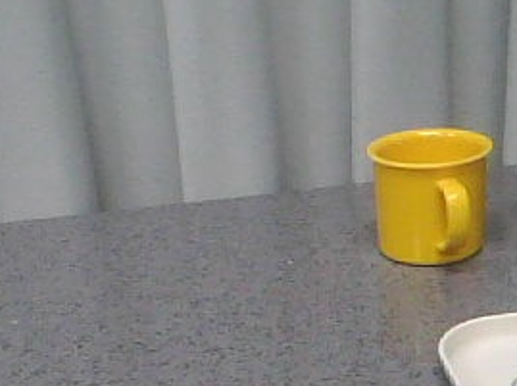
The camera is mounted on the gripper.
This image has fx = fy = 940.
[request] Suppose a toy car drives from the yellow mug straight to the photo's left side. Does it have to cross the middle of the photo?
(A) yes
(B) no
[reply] A
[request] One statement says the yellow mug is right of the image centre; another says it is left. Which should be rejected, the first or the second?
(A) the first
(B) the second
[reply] B
